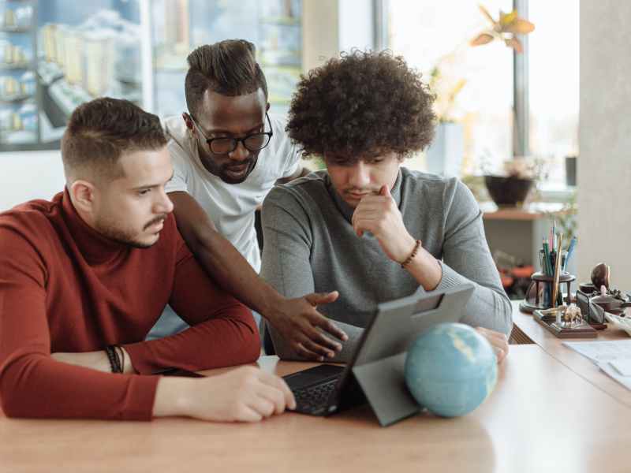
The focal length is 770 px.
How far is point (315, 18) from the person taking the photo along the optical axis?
511 cm

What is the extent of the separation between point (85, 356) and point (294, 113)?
0.77 meters

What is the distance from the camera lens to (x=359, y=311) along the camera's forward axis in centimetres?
184

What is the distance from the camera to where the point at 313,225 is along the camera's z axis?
1.84m

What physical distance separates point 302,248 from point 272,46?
357 centimetres

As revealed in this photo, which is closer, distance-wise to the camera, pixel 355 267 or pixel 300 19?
pixel 355 267

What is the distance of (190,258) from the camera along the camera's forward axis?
5.87 ft

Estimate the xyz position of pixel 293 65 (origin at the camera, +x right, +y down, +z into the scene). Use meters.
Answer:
(-0.15, -1.15, 5.19)

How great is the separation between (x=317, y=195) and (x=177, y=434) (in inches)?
32.5

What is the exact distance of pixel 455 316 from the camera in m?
1.39

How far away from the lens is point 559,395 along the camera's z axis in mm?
1376

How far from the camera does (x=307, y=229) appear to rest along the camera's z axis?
1.84 m

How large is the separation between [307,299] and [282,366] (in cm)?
15

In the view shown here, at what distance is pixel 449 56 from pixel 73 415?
3985mm

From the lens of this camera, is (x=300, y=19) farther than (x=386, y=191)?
Yes

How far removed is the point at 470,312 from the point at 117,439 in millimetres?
809

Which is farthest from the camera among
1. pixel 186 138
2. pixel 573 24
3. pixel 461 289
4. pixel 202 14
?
pixel 202 14

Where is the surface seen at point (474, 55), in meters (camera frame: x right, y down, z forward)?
(0.97, -1.10, 4.71)

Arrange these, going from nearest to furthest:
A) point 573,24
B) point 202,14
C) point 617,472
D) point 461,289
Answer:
1. point 617,472
2. point 461,289
3. point 573,24
4. point 202,14

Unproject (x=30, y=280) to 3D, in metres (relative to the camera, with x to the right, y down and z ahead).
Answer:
(-0.54, 0.08, 1.45)

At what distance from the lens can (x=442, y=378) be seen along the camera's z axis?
48.0 inches

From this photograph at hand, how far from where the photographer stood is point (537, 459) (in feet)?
3.66

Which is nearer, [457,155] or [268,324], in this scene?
[268,324]
